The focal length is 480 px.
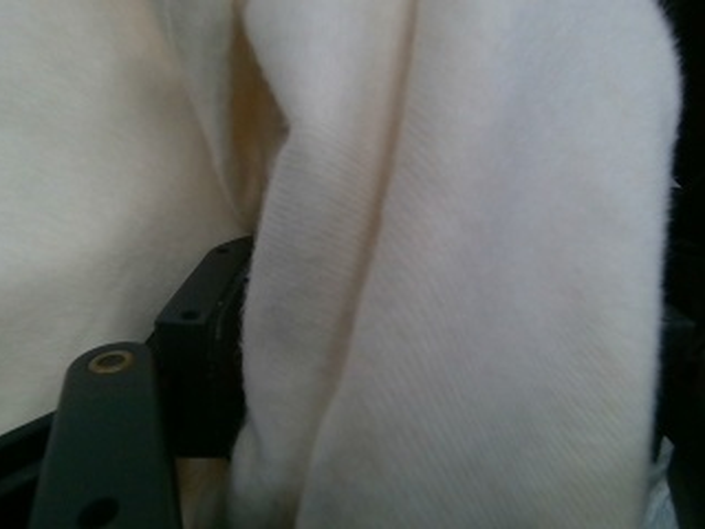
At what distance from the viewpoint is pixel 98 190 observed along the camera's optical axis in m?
0.107

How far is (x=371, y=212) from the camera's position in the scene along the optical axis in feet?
0.193

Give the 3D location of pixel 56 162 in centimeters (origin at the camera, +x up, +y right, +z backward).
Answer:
(2.6, -7.5, -11.9)

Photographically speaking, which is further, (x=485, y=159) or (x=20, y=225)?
(x=20, y=225)

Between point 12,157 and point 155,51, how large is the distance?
0.146 ft

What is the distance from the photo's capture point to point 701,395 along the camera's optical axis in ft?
0.217

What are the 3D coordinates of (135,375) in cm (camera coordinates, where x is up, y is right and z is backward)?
(-1.6, -3.1, -6.7)

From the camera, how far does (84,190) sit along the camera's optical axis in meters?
0.111

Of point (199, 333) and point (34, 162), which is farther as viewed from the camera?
point (34, 162)

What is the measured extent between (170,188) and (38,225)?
3.3 cm

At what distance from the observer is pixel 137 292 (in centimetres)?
10.4

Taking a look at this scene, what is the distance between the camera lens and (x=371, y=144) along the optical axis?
0.059 m

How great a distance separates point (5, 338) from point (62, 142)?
51 millimetres

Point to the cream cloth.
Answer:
[476,274]

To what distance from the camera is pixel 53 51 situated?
0.124 m

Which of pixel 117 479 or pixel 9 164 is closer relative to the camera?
pixel 117 479

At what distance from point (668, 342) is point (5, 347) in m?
0.122

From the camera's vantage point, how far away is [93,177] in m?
0.112
